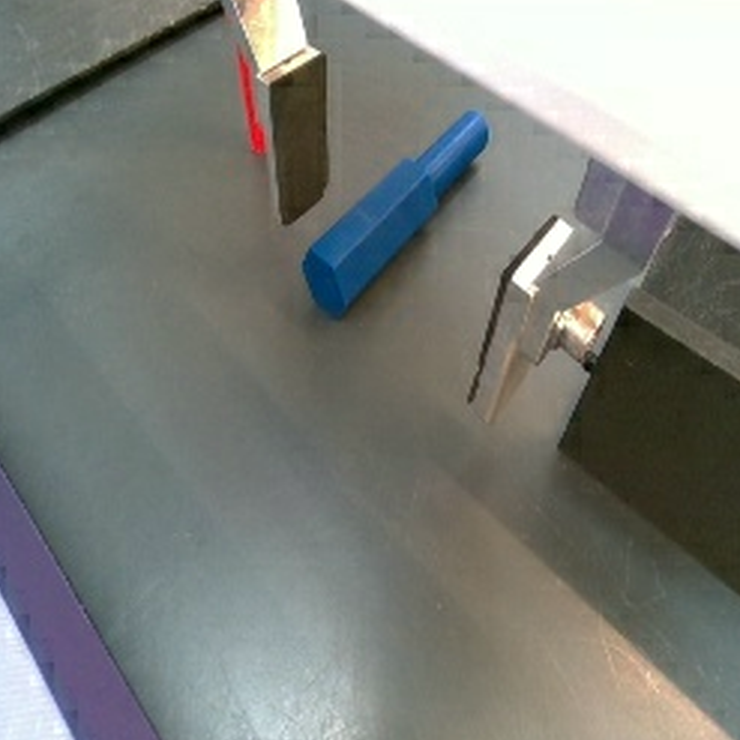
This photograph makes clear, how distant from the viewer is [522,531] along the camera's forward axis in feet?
0.45

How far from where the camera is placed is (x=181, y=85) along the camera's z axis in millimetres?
253

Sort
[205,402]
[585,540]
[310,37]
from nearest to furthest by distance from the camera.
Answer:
[585,540]
[205,402]
[310,37]

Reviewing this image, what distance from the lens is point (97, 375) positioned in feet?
0.53

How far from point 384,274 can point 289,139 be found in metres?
0.06

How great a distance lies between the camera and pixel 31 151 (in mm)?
224

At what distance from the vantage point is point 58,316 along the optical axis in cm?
17.4

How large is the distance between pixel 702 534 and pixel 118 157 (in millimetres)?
256

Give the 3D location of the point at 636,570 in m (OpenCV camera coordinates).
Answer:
(0.074, 0.042, 0.131)

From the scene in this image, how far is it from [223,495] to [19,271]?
0.403 ft

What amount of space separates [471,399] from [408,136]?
12.9cm

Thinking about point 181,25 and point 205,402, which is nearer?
point 205,402

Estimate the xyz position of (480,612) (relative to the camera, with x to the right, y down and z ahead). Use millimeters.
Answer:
(30, 49, 125)

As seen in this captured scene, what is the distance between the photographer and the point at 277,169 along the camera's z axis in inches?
5.91

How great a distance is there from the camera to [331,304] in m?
0.17

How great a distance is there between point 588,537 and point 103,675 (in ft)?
0.41

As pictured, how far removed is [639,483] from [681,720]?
0.145 feet

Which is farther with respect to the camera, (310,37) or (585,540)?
(310,37)

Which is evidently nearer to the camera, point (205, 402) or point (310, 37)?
point (205, 402)

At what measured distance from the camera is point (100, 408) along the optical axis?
15.4cm

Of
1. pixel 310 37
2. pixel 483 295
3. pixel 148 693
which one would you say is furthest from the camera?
pixel 310 37

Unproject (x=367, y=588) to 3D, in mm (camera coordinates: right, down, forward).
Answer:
(-1, 45, 128)

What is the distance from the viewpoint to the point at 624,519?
138 mm
